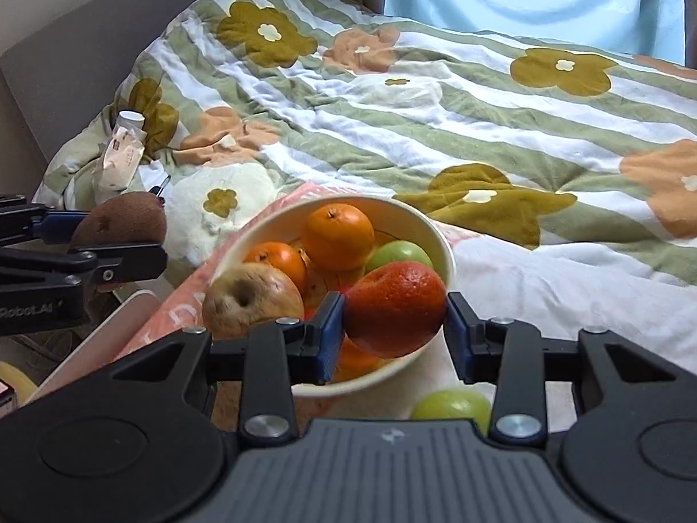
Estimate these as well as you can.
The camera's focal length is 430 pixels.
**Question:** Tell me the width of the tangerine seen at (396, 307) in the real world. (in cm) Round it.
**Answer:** 4 centimeters wide.

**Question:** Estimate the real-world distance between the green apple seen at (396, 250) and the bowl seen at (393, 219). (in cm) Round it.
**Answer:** That's roughly 8 centimeters.

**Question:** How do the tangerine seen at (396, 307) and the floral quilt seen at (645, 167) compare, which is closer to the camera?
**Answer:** I'd say the tangerine.

